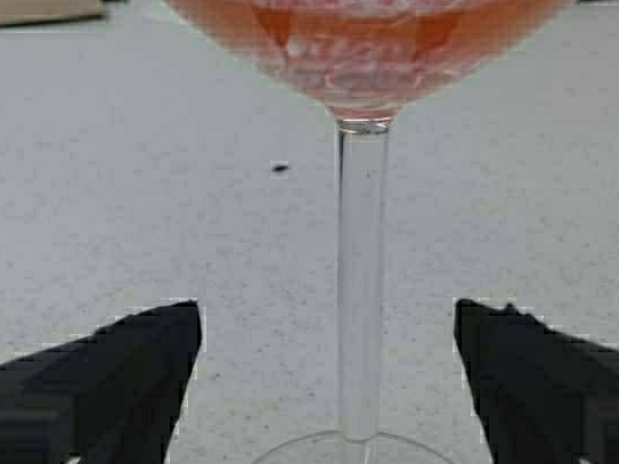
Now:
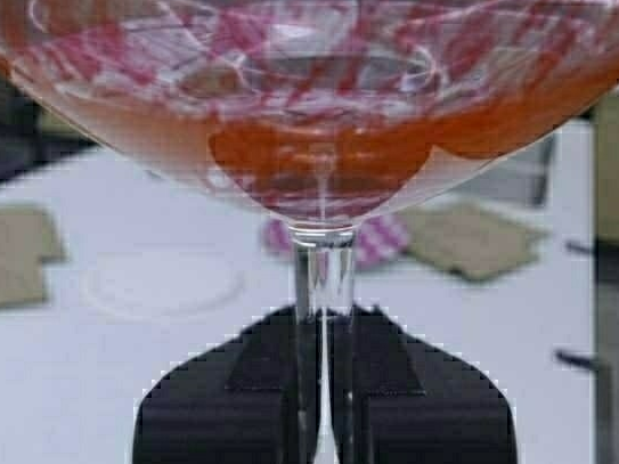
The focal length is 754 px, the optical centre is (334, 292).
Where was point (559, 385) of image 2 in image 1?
out of view
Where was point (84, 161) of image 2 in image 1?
out of view
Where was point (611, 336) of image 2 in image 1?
out of view
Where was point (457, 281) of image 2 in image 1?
out of view
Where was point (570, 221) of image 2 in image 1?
out of view
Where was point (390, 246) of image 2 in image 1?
out of view
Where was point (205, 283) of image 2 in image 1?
out of view
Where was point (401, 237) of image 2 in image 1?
out of view
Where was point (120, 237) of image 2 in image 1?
out of view
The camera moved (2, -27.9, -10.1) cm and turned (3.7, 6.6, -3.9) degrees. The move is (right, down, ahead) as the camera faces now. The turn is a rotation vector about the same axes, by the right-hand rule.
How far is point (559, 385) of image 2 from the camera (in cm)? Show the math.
Match in image 1: out of view, so can't triangulate
Estimated depth ≈ 80.0 cm
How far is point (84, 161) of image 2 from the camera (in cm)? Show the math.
Match in image 1: out of view, so can't triangulate
Estimated depth ≈ 132.5 cm
